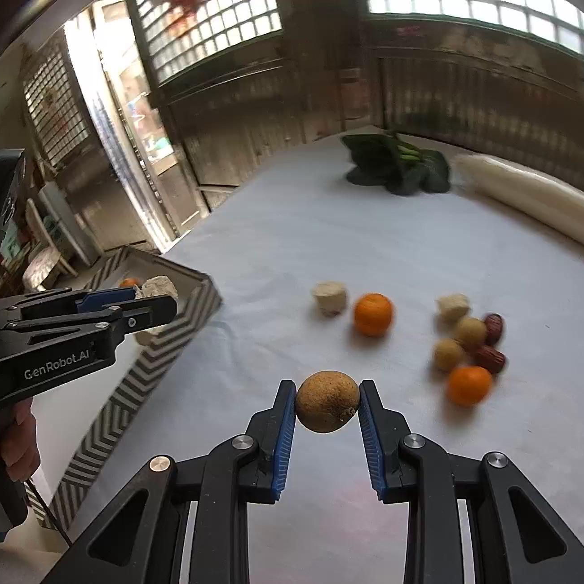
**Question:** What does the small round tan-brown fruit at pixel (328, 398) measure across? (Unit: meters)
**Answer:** The small round tan-brown fruit at pixel (328, 398): about 0.026 m.

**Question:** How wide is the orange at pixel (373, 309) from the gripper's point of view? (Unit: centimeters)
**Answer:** Approximately 2.9 cm.

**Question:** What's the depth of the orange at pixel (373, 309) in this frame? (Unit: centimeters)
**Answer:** The camera is 20.4 cm from the orange at pixel (373, 309).

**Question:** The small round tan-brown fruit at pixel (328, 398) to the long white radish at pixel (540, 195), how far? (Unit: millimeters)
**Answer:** Best guess: 366 mm.

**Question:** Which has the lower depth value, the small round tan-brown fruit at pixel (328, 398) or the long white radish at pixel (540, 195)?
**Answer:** It's the small round tan-brown fruit.

